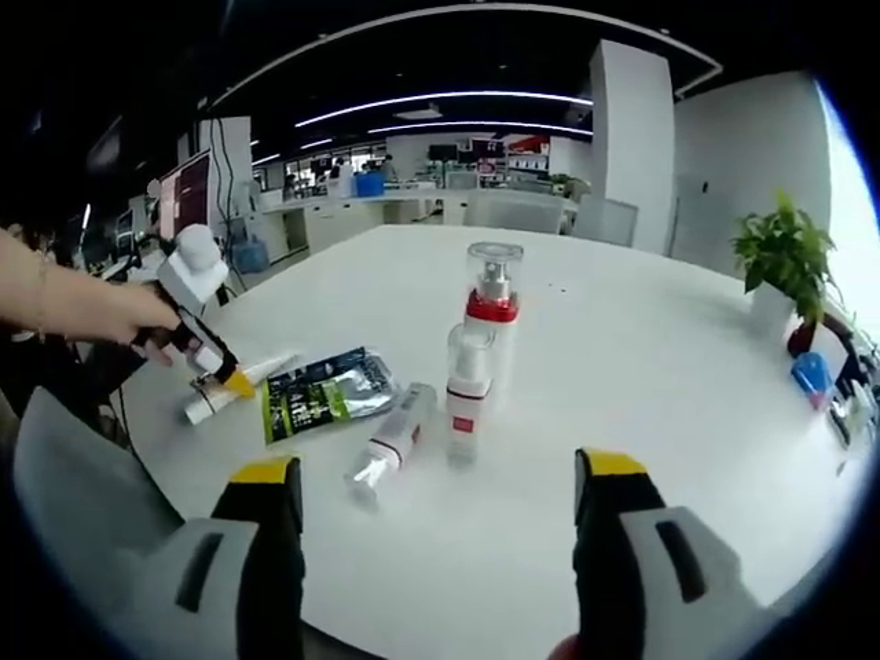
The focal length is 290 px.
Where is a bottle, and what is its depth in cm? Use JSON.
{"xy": [469, 384], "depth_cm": 18.6}
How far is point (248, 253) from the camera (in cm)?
289.9
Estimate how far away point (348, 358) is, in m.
0.359
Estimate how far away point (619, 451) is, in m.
0.219
